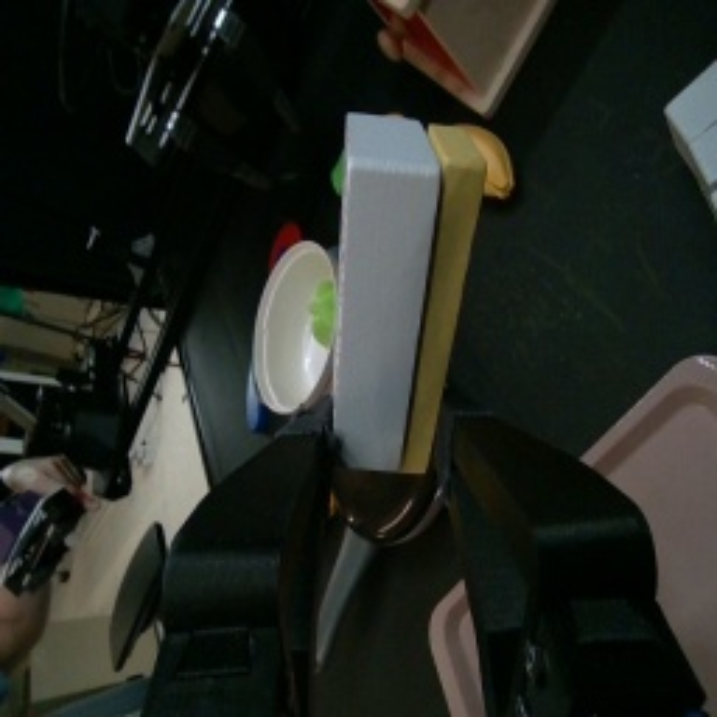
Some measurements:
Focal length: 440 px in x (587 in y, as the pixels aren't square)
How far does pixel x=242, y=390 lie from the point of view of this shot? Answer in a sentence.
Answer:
The distance from the camera to pixel x=242, y=390 comes out to 53 cm.
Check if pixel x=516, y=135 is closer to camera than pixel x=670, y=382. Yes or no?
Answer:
No.
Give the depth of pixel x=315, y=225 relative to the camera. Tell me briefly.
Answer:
The distance from the camera to pixel x=315, y=225 is 48 cm.
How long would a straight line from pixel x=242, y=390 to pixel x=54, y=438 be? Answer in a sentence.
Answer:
A string stretched from pixel x=242, y=390 to pixel x=54, y=438 would measure 38 cm.
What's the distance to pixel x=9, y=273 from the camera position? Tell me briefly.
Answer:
Along the camera's viewing axis, pixel x=9, y=273 is 69 cm out.
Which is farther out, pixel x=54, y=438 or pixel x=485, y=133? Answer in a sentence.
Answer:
Comparing pixel x=54, y=438 with pixel x=485, y=133, the object at greater depth is pixel x=54, y=438.
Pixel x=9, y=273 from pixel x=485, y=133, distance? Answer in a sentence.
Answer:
The segment joining pixel x=9, y=273 and pixel x=485, y=133 has a length of 75 cm.
